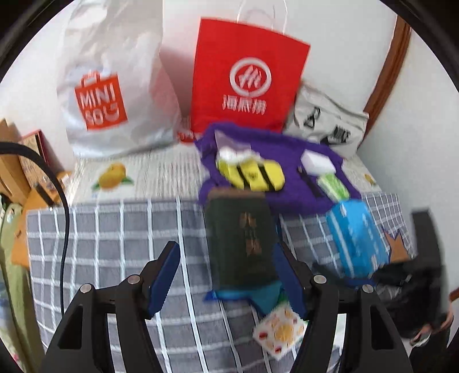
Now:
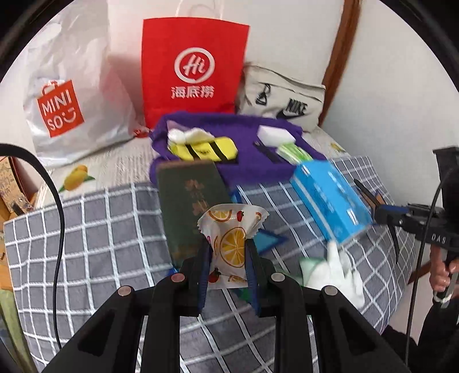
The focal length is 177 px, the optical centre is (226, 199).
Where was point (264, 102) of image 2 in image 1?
[312, 126]
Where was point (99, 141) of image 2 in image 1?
[142, 142]
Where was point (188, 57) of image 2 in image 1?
[245, 68]
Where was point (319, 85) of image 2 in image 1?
[364, 114]
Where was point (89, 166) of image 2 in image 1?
[127, 166]
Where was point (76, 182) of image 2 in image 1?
[113, 181]
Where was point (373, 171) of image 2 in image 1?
[399, 208]
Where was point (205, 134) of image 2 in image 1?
[256, 159]
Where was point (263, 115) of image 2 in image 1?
[308, 138]
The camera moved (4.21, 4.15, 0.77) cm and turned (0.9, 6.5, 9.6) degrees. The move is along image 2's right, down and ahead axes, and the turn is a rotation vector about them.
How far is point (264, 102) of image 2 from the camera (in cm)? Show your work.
Same point in image 1: (312, 126)
Lens distortion: too large to triangulate
Depth by eye ~ 41.0 cm
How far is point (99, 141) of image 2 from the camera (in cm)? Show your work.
Same point in image 1: (142, 142)
Lens distortion: too large to triangulate
Depth by eye ~ 26.6 cm
